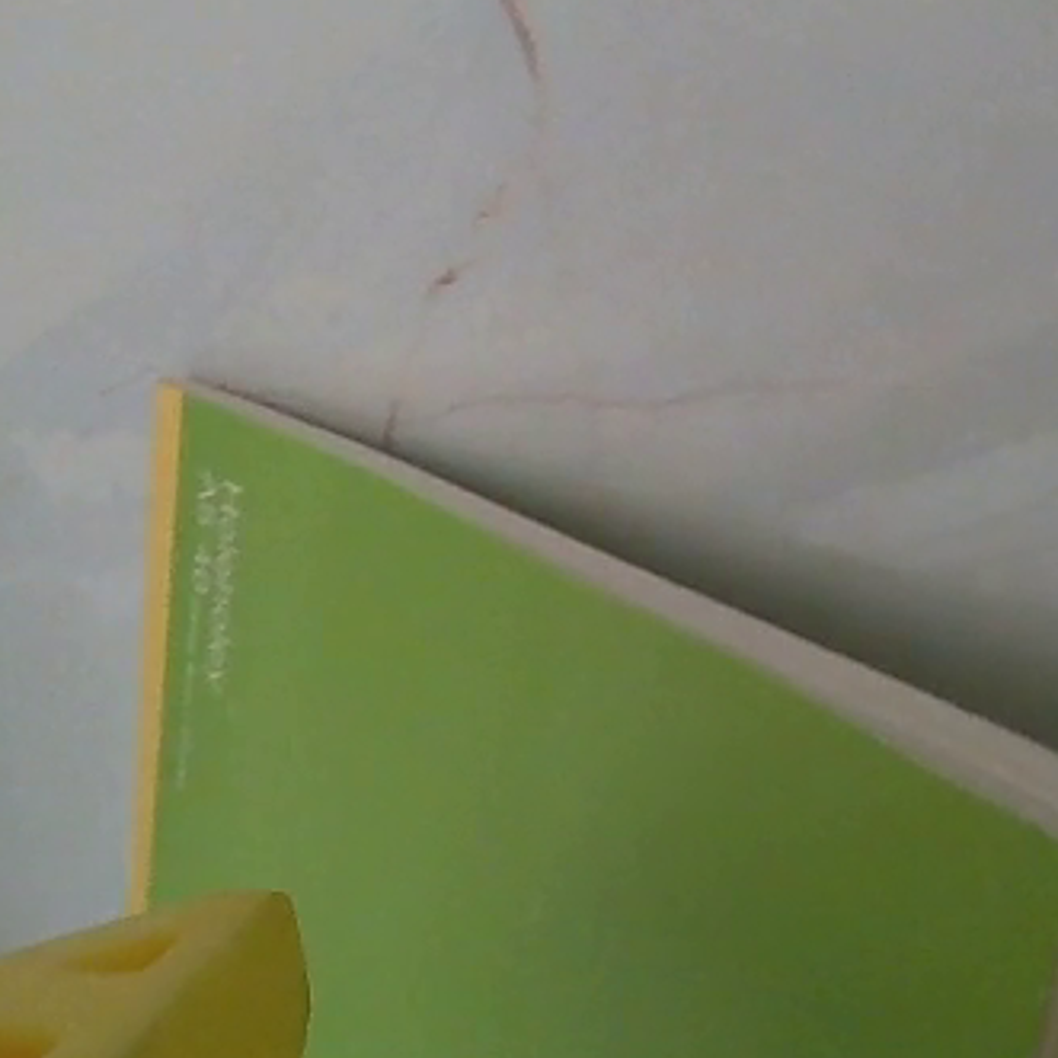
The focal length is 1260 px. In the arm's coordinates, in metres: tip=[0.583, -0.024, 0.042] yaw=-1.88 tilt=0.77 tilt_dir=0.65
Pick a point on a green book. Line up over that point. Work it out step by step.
Green book: pixel (711, 938)
Going straight down, the gripper lands at: (754, 935)
Error right in the picture ~ -0.005 m
Error up in the picture ~ -0.002 m
Picture right, in the arm's axes = (cos(yaw), sin(yaw)) = (cos(-1.88), sin(-1.88)) = (-0.304, -0.953)
Picture up, in the arm's axes = (-sin(yaw), cos(yaw)) = (0.953, -0.304)
Move = error right * picture right + error up * picture up = -0.005 * (-0.304, -0.953) + (-0.002) * (0.953, -0.304) = (0.000, 0.005) m
New position = tip + move = (0.583, -0.024) + (0.000, 0.005) = (0.583, -0.019) m
Distance to move = sqrt(0.000**2 + 0.005**2) = 0.005 m
Lined up before the move (within 0.02 m)? 0.005 < 0.02, so yes
